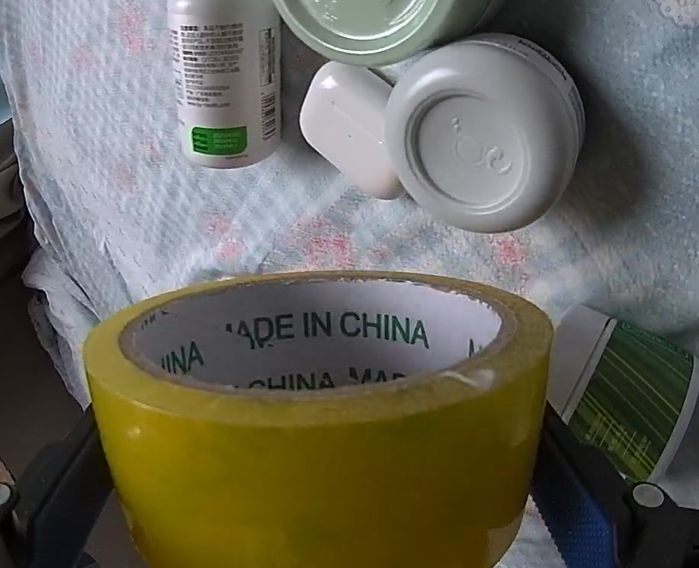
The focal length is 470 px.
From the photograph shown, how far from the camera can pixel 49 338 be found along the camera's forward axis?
3.285 feet

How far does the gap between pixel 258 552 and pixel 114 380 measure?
0.037 meters

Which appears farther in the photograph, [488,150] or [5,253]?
[5,253]

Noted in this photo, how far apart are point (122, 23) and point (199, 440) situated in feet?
1.007

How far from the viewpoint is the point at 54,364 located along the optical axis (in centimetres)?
110.2

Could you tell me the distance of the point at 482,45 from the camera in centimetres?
10.3

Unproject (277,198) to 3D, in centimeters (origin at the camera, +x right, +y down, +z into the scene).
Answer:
(-4.0, -4.8, 25.6)

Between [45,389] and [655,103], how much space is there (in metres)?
1.393

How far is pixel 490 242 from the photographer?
0.598 feet

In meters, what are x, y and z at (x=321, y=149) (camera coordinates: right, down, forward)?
(-0.012, -0.057, 0.193)

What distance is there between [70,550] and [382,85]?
175 mm

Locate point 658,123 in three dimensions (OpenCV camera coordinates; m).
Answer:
(0.094, -0.047, 0.112)

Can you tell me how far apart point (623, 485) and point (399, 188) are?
0.137 metres

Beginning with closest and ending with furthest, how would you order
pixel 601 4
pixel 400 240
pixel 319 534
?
pixel 319 534 → pixel 601 4 → pixel 400 240

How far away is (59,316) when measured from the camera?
0.836 meters

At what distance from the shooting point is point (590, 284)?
159mm

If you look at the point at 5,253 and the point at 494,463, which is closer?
the point at 494,463

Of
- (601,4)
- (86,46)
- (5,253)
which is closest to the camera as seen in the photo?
(601,4)

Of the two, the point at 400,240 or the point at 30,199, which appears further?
the point at 30,199

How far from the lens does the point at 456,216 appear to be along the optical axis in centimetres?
12.9

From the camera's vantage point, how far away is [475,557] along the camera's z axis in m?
0.076

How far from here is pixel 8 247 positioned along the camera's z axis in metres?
0.979

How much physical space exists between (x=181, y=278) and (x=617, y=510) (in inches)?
15.93
